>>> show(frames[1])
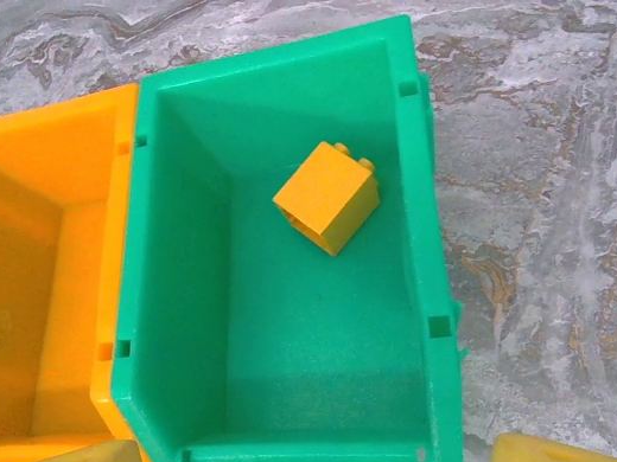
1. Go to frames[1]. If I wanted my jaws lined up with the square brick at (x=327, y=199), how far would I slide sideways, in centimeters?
right 0.7 cm
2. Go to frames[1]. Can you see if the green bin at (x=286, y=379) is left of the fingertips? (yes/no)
yes
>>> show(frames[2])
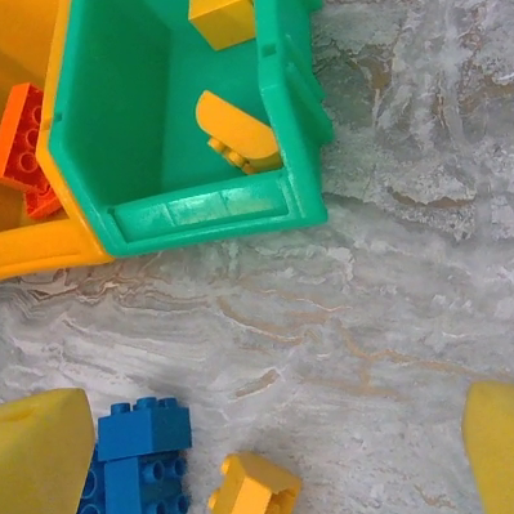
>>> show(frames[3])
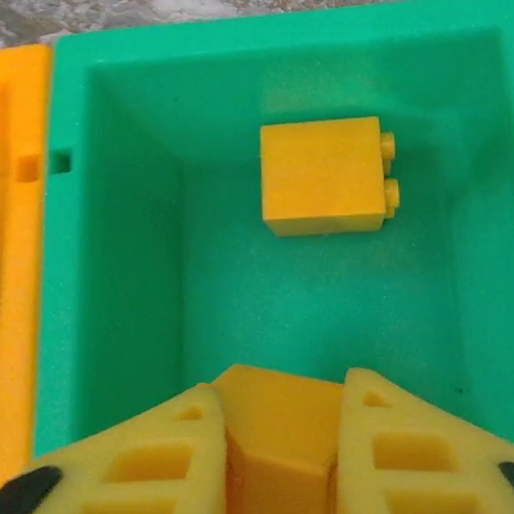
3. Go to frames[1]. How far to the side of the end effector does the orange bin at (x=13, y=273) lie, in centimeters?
left 16.7 cm
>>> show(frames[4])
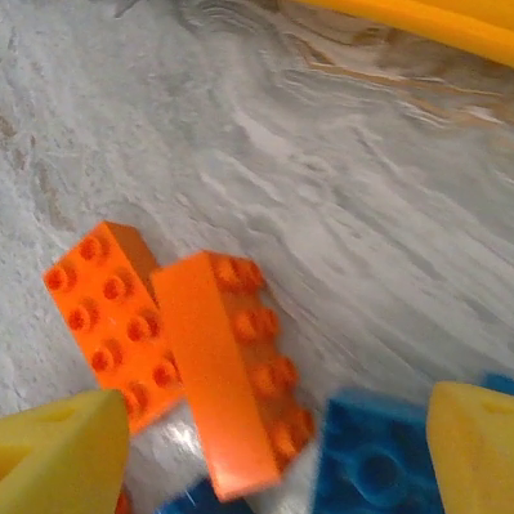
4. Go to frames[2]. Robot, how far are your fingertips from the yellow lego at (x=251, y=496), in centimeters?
12.5 cm
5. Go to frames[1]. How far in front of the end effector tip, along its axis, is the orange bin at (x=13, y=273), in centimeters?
16.7 cm
